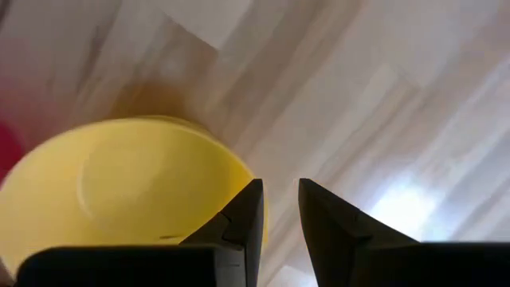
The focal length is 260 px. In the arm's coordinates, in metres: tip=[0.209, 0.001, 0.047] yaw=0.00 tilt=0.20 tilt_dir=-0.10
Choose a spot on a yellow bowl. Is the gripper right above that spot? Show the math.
Yellow bowl: pixel (128, 180)
Going straight down, the gripper lands at: (253, 136)
Error right in the image: about -0.082 m
Error up in the image: about -0.027 m
Image right, in the arm's axes = (cos(yaw), sin(yaw)) = (cos(0.00), sin(0.00)) = (1.000, 0.000)
Image up, in the arm's axes = (-sin(yaw), cos(yaw)) = (0.000, 1.000)
Move = error right * image right + error up * image up = -0.082 * (1.000, 0.000) + (-0.027) * (0.000, 1.000) = (-0.082, -0.027) m
New position = tip + move = (0.209, 0.001) + (-0.082, -0.027) = (0.127, -0.026) m
Length of the move = sqrt((-0.082)^2 + (-0.027)^2) = 0.086 m
Lined up (within 0.02 m)? 0.086 >= 0.02, so no
